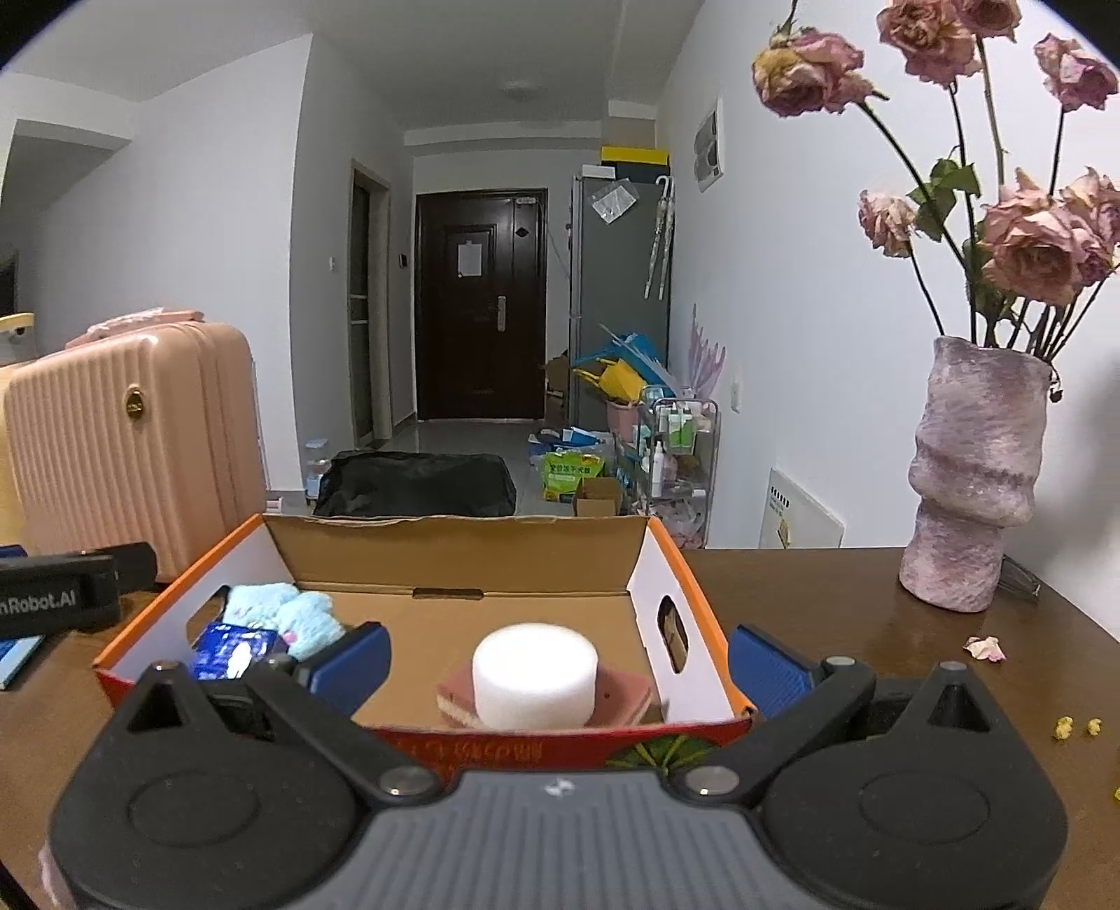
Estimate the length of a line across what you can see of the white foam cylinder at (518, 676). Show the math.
Physical span ≈ 5.7 cm
Opposite edges: (473, 676), (595, 676)
Span in the image = 595 - 473 = 122 px
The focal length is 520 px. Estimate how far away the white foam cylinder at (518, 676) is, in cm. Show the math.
Distance = focal length * physical span / span in the image = 520 * 5.7 / 122 = 24.3 cm
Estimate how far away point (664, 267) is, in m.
2.66
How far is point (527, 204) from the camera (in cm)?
406.1
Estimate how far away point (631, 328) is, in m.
2.79
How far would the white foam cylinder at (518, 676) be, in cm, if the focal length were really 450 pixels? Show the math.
Distance = focal length * physical span / span in the image = 450 * 5.7 / 122 = 21.0 cm
